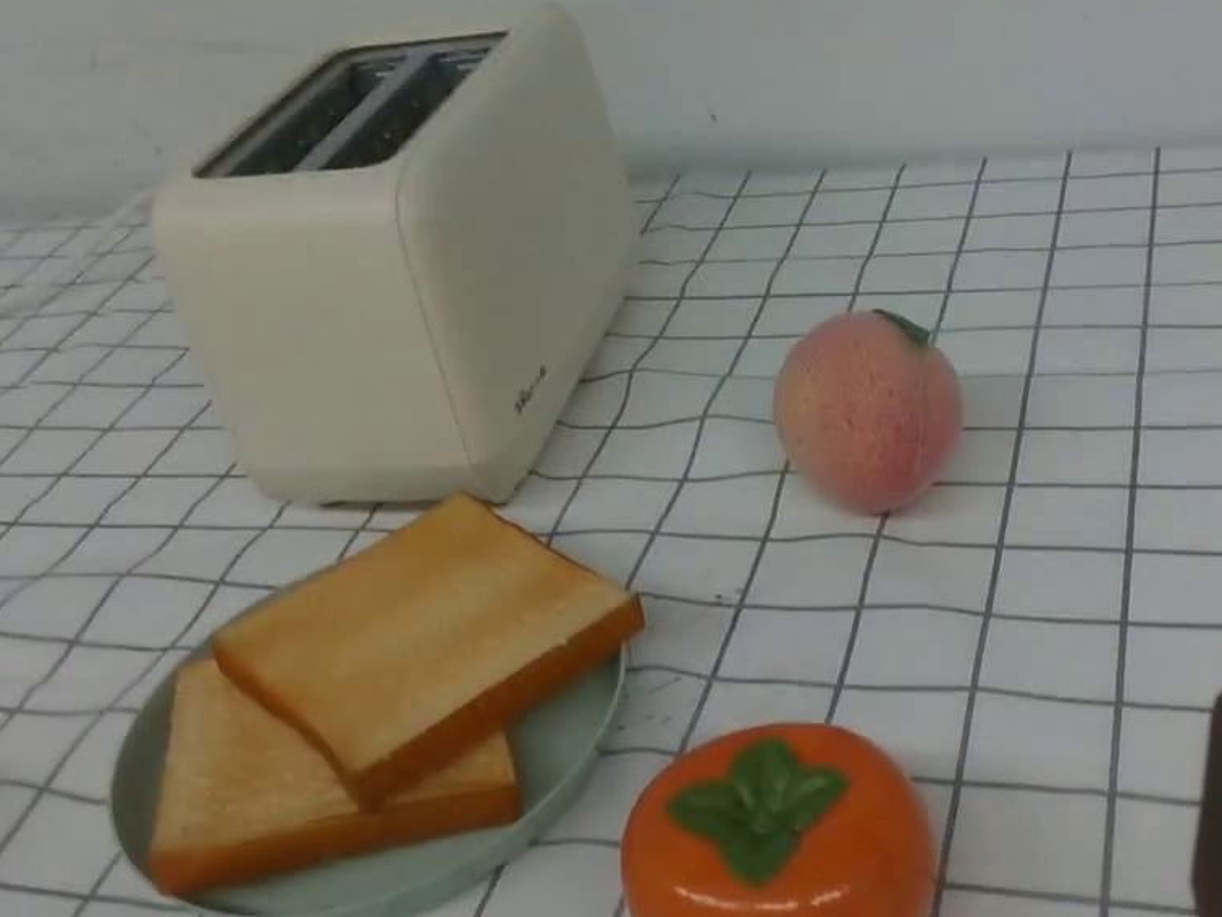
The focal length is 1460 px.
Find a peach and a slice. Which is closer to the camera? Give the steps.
Peach: pixel (863, 385), depth ≈ 54.7 cm
Slice: pixel (261, 819), depth ≈ 47.5 cm
Compare the depths: 47.5 < 54.7
Closer to the camera: slice
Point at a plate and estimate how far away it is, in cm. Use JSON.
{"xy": [361, 891], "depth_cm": 47.6}
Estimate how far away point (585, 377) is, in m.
0.730
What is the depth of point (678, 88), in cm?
89.4
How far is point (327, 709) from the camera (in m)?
0.495
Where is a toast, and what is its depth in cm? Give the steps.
Position in the image: (440, 633)
Edges: (288, 725), (561, 556)
Span in pixels = √((561 - 288)² + (725 - 556)²) = 321 px
Actual span ≈ 11.3 cm
Depth = focal length · actual span / span in pixels = 1460 · 11.3 / 321 = 51.4 cm
